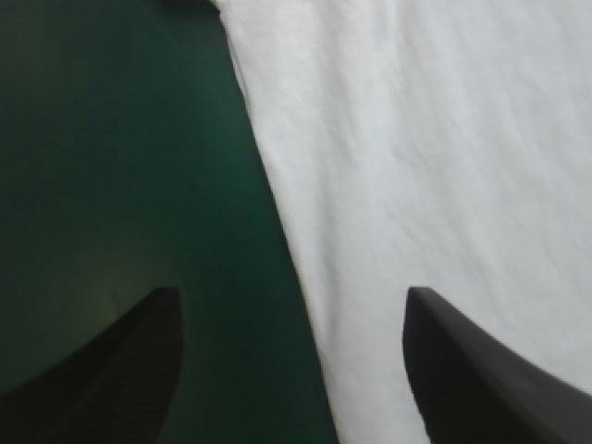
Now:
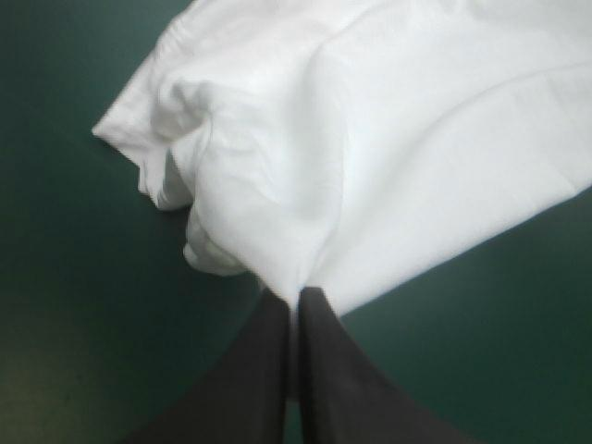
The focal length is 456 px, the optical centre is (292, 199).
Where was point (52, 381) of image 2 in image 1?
[76, 328]
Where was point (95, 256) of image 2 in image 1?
[141, 167]
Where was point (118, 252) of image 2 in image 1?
[173, 164]
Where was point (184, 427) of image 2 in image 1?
on the gripper
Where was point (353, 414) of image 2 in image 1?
on the gripper
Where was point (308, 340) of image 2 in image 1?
on the gripper
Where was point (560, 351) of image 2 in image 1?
out of view
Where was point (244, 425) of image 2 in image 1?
on the gripper
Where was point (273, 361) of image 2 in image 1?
on the gripper
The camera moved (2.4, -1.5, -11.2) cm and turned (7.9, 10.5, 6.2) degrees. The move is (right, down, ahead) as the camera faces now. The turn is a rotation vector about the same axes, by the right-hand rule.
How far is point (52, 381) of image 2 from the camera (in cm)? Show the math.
Same point in image 1: (76, 328)
Lens distortion: small
Corrected for the turn = (76, 328) rotated by (-7.9, -10.5, -6.2) degrees = (-32, 451)
Parallax in x = -32 - 52 = -84 px
Pixels from centre = -32 - 292 = -324 px
Depth = (focal length * move right - pixels from centre * move ahead) / parallax = (456 * 2.4 - (-324) * (-11.2)) / (-84) = (1094.4 - 3628.8) / (-84) = -2534.4 / (-84) = 30.2 cm
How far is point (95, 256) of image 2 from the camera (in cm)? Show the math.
Same point in image 1: (141, 167)
Lens distortion: small
Corrected for the turn = (141, 167) rotated by (-7.9, -10.5, -6.2) degrees = (41, 253)
Parallax in x = 41 - 95 = -54 px
Pixels from centre = 41 - 292 = -251 px
Depth = (focal length * move right - pixels from centre * move ahead) / parallax = (456 * 2.4 - (-251) * (-11.2)) / (-54) = (1094.4 - 2811.2) / (-54) = -1716.8 / (-54) = 31.8 cm
